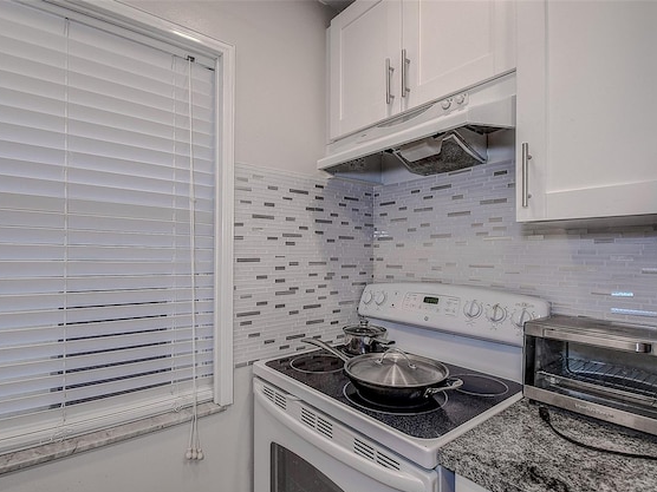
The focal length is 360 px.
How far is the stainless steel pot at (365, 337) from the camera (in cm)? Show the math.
Endpoints: (344, 343), (393, 343)
Actual size ≈ 19.2 cm
Apparent size = 393 − 344 = 49 px
Depth = focal length × actual size / apparent size = 360 × 19.2 / 49 = 141.1 cm
